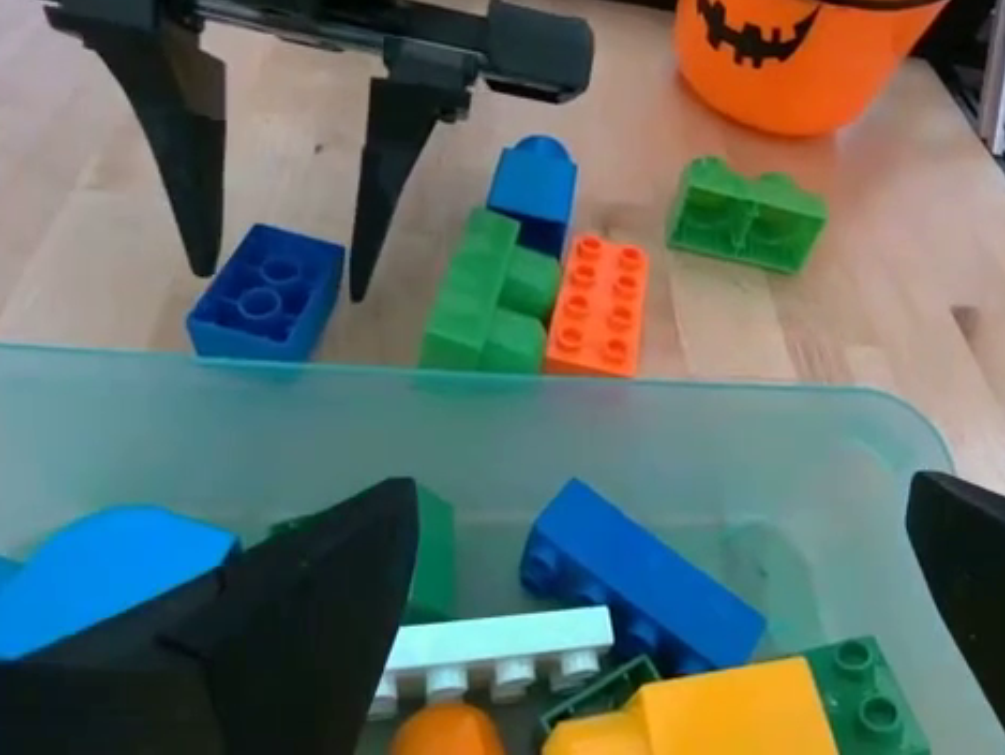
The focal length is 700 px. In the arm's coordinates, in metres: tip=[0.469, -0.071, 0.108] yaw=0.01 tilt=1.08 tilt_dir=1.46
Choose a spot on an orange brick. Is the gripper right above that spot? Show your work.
Orange brick: pixel (598, 305)
Where the gripper would land: (566, 665)
Offset right in the picture ≈ 0.009 m
Offset up in the picture ≈ 0.128 m
Picture right, in the arm's axes = (cos(yaw), sin(yaw)) = (cos(0.01), sin(0.01)) = (1.000, 0.010)
Picture up, in the arm's axes = (-sin(yaw), cos(yaw)) = (-0.010, 1.000)
Move = offset right × picture right + offset up × picture up = 0.009 × (1.000, 0.010) + 0.128 × (-0.010, 1.000) = (0.008, 0.128) m
Target = tip + move = (0.469, -0.071) + (0.008, 0.128) = (0.477, 0.057) m
Length of the move = √(0.008² + 0.128²) = 0.128 m
Lined up (within 0.02 m)? 0.128 ≥ 0.02, so no
